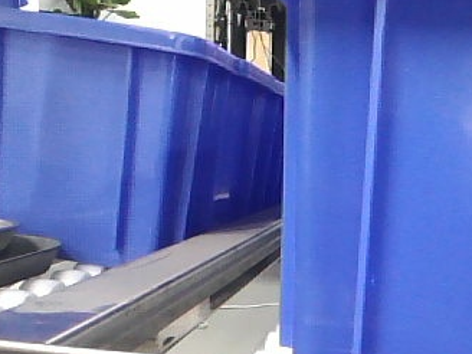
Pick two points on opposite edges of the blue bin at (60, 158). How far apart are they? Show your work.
Real span ≈ 16.1 cm
Edges: (51, 237), (79, 18)
Apparent span = sqrt((79 - 51)^2 + (237 - 18)^2) = 221 px
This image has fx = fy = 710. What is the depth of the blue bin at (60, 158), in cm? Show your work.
Depth = focal length * real span / apparent span = 710 * 16.1 / 221 = 51.7 cm
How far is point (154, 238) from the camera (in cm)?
53.3
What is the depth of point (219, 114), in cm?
61.9
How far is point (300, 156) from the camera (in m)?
0.274
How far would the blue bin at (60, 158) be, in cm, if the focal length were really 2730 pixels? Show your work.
Depth = focal length * real span / apparent span = 2730 * 16.1 / 221 = 198.9 cm
